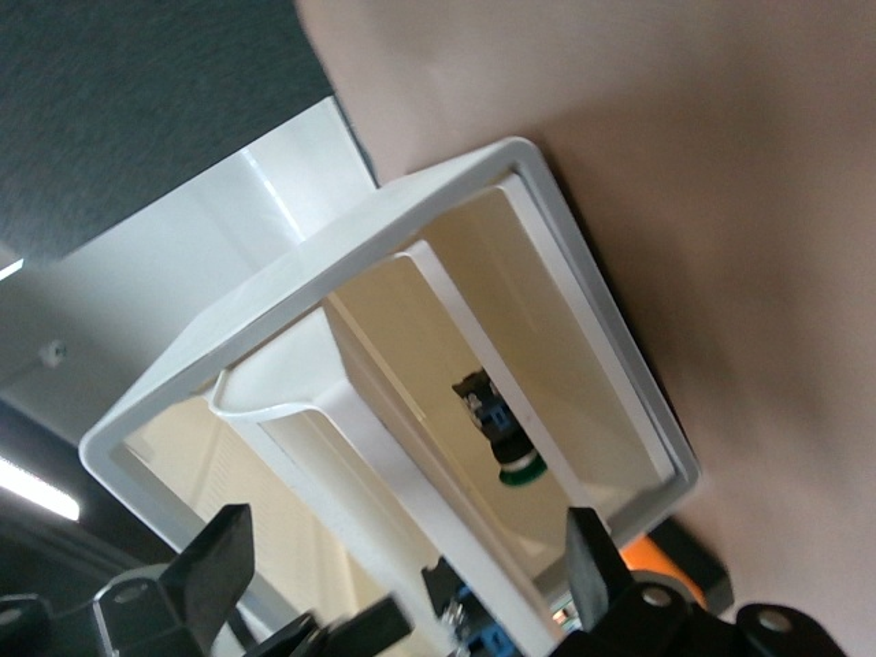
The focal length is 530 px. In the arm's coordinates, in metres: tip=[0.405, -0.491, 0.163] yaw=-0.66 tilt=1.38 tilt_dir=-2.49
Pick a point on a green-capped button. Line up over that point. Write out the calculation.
Green-capped button: at (515, 466)
Where the gripper would land: (791, 229)
Gap right in the image ~ 0.020 m, after correcting for the viewing angle (in raw pixels, the point is left of the landing spot)
Gap up in the image ~ -0.189 m
Image right, in the arm's axes = (cos(yaw), sin(yaw)) = (cos(-0.66), sin(-0.66)) = (0.790, -0.613)
Image up, in the arm's axes = (-sin(yaw), cos(yaw)) = (0.613, 0.790)
Move = gap right * image right + gap up * image up = 0.020 * (0.790, -0.613) + (-0.189) * (0.613, 0.790) = (-0.100, -0.162) m
New position = tip + move = (0.405, -0.491) + (-0.100, -0.162) = (0.305, -0.653) m
Distance to move = sqrt((-0.100)**2 + (-0.162)**2) = 0.190 m
Lined up before moving (within 0.02 m)? 0.190 >= 0.02, so no
